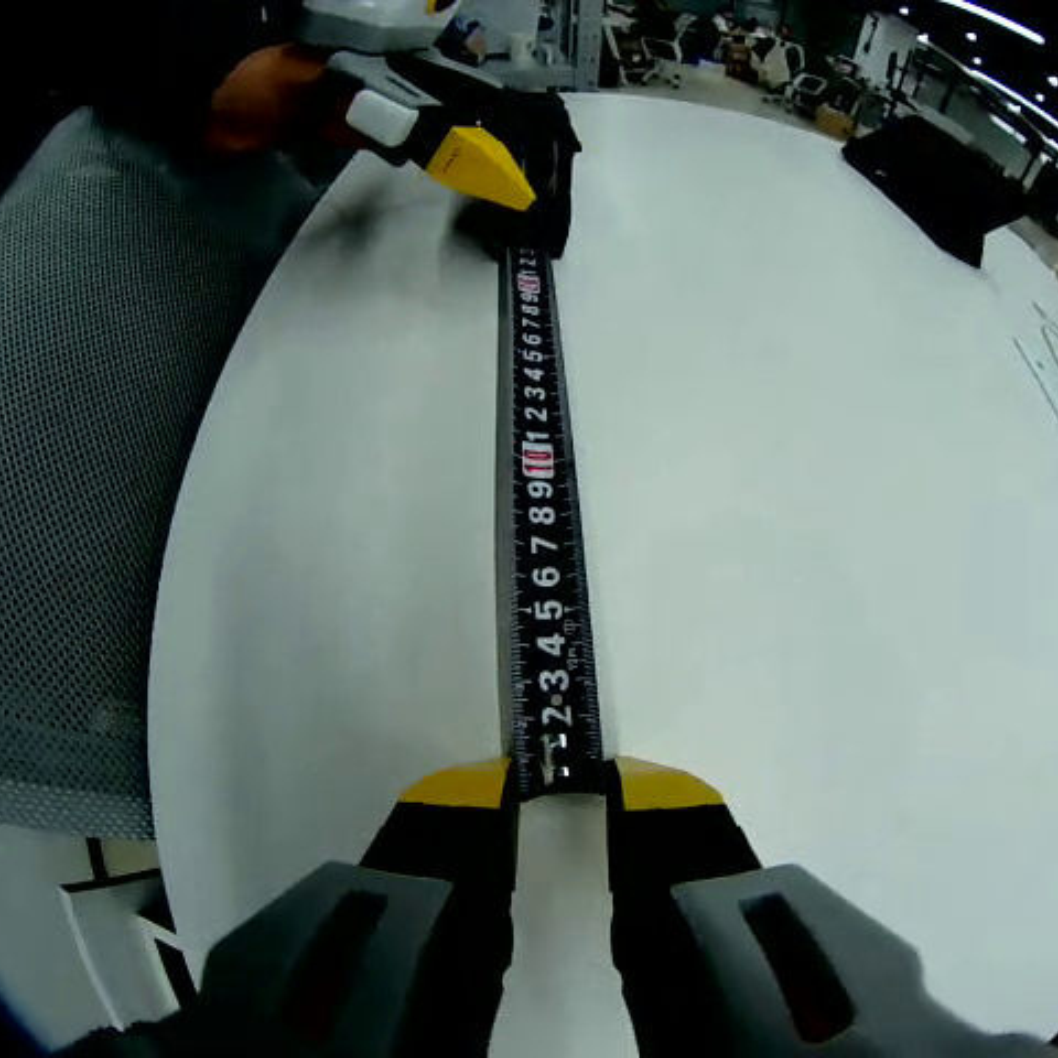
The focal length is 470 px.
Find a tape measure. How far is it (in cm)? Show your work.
Location: (545, 622)
Endpoints: (501, 525), (578, 518)
Size in pixels = sqrt((578 - 501)^2 + (525 - 518)^2) = 77 px
Real size: about 2.3 cm
Distance from the camera = focal length * real size / size in pixels = 470 * 2.3 / 77 = 14.0 cm
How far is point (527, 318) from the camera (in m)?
0.176
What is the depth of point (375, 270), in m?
0.211
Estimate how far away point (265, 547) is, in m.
0.150
